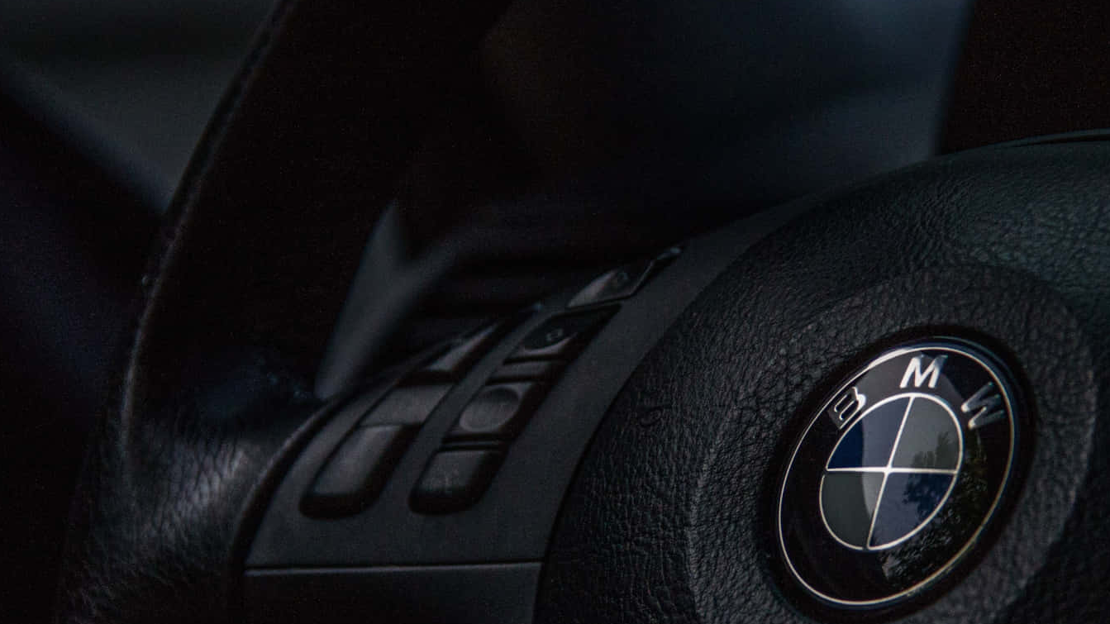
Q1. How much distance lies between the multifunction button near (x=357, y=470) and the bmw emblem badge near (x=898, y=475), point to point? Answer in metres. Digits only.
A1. 0.106

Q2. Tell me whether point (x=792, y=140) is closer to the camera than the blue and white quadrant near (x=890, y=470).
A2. No

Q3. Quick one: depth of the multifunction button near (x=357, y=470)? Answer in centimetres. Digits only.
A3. 30.1

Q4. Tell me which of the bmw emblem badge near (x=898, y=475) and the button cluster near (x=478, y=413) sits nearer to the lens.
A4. bmw emblem badge

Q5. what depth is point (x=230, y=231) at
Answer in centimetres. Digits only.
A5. 30.4

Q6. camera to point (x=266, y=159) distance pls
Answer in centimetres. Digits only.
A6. 30.1

